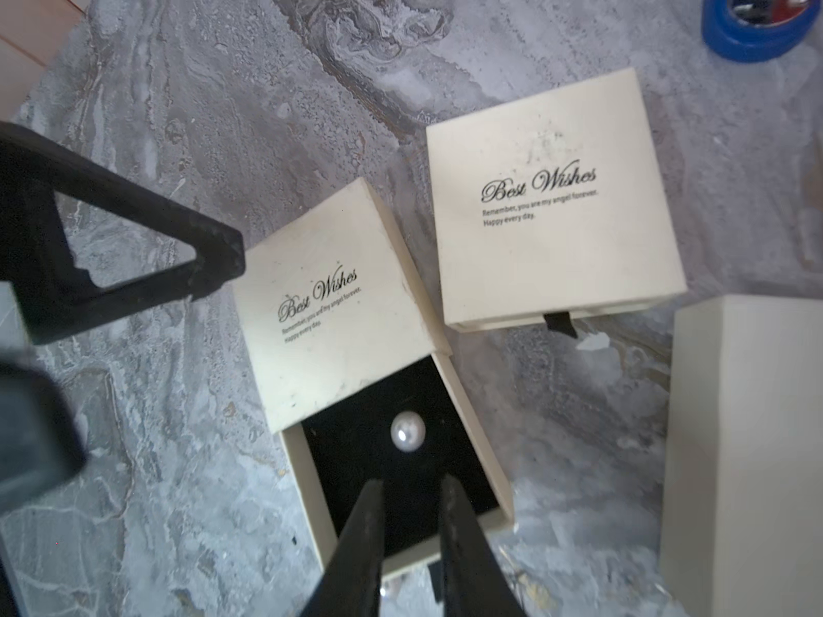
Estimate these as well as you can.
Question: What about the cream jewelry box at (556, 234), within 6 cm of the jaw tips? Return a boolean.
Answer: false

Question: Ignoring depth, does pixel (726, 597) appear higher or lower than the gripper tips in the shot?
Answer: lower

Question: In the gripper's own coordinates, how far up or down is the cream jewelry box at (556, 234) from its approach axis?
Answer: up 5.4 cm

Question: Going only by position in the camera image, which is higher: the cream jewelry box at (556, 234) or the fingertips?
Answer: the cream jewelry box at (556, 234)

